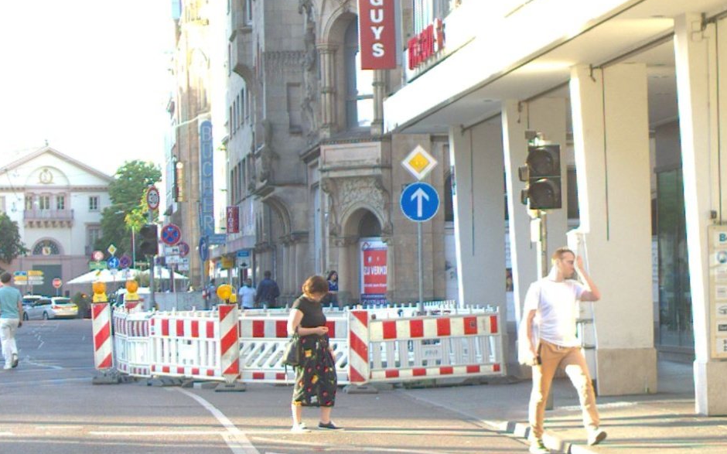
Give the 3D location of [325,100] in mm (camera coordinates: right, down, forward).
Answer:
(-1090, -3568, 75287)

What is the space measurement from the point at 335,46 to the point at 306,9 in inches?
196

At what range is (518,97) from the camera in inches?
1526

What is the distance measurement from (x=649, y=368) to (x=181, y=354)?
9702 millimetres

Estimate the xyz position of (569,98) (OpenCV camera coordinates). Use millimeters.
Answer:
(3025, -1871, 39121)

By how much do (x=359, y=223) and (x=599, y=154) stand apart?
36333 millimetres

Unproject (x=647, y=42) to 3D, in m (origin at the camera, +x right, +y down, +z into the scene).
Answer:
(3.19, -2.07, 29.99)

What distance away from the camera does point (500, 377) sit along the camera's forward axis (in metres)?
38.3

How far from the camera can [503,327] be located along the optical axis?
125ft

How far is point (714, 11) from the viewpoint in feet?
87.9

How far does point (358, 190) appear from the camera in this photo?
6958cm

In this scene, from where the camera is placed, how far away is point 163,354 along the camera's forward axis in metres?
41.7

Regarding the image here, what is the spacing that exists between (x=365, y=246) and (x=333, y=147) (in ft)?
21.0

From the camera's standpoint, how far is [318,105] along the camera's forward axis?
263ft

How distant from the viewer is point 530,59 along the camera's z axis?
33000mm

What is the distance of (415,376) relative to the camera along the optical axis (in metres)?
37.9
